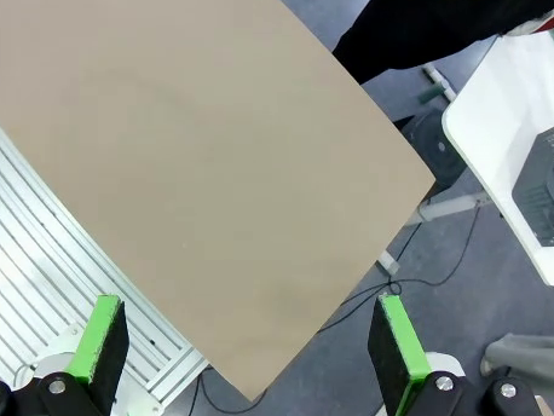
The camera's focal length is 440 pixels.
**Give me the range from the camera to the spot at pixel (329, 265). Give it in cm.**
The spot at pixel (329, 265) sits about 79.4 centimeters away.

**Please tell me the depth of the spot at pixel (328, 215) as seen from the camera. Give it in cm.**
It's roughly 80.9 centimeters from the lens.

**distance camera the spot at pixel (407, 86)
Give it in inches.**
Estimated at 84.2 inches.

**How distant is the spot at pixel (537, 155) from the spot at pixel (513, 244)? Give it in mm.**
They're about 1418 millimeters apart.

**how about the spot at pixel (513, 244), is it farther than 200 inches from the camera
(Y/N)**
N

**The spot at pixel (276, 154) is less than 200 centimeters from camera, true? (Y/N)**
Y

